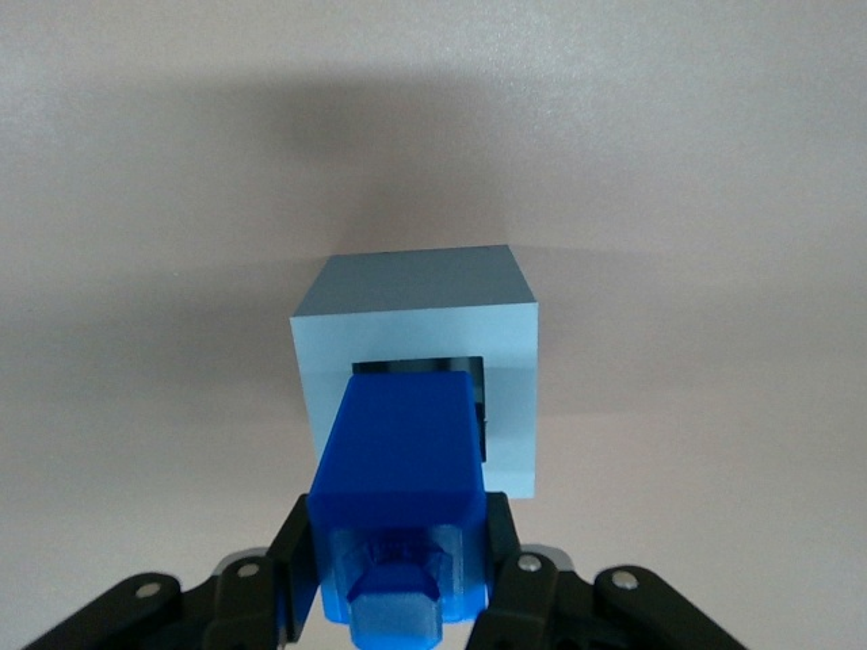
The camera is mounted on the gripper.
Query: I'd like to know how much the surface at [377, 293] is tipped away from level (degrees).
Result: 89
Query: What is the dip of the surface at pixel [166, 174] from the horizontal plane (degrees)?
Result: 0
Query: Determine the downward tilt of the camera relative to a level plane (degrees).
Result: 67
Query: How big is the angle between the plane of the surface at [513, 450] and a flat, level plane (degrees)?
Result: 2
